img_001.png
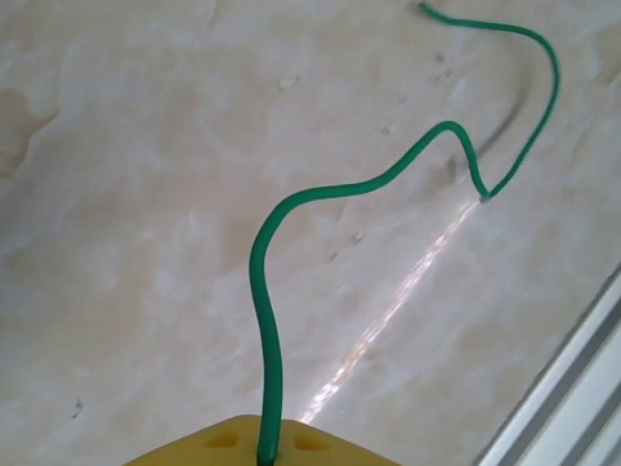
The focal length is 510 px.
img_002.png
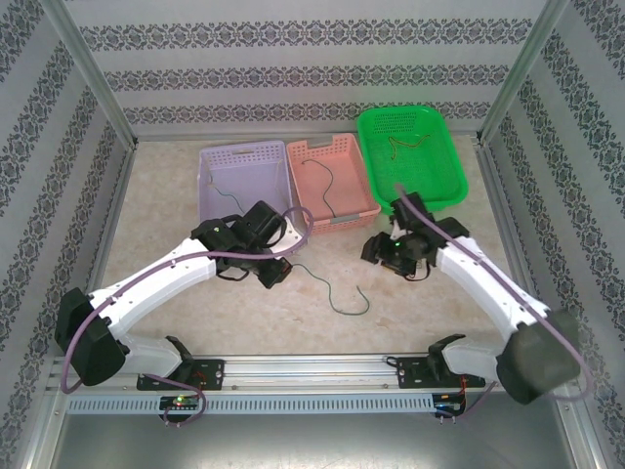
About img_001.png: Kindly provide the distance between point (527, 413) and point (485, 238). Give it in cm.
9.4 cm

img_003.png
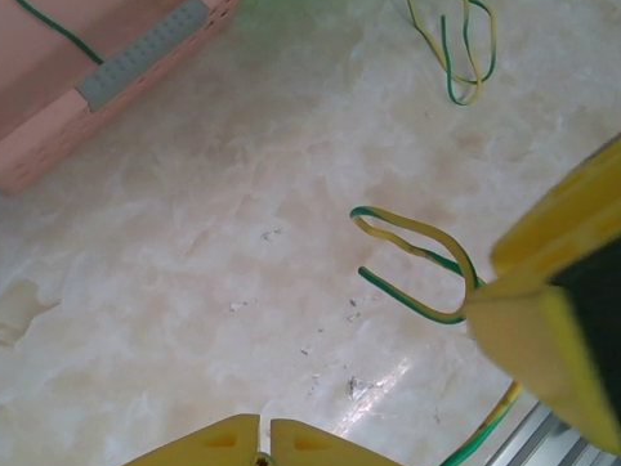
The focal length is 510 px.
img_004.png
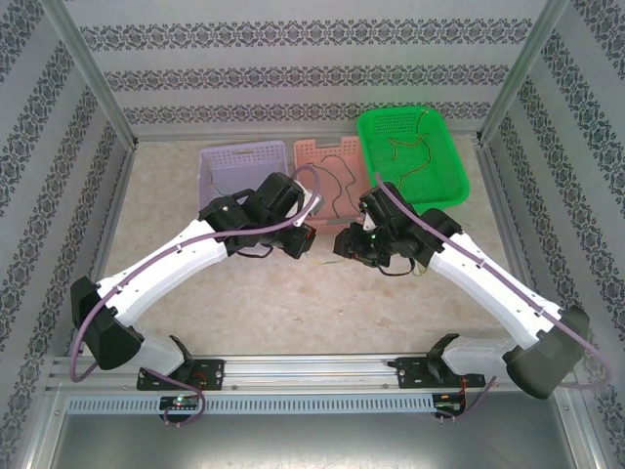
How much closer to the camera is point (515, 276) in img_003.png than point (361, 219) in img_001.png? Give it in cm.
14.3 cm

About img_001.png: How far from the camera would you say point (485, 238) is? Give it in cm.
26.6 cm

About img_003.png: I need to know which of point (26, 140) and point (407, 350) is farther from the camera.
point (407, 350)

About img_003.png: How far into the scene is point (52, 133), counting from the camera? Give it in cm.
22.1 cm

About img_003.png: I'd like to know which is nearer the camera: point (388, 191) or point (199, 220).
point (199, 220)

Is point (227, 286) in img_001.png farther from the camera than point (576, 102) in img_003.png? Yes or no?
no

